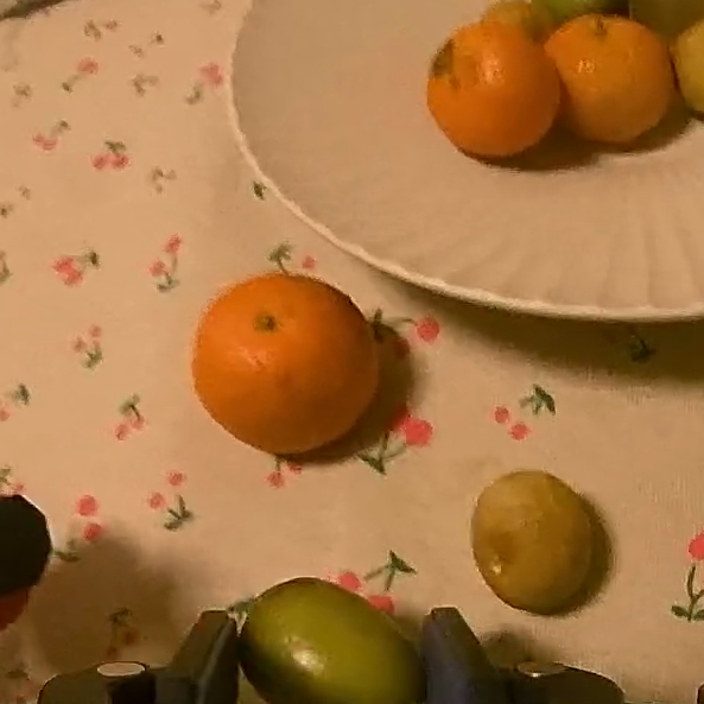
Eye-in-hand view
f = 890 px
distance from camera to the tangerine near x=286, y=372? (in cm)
19.2
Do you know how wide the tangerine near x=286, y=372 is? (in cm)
4.3
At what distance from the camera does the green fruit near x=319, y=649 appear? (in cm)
13.0
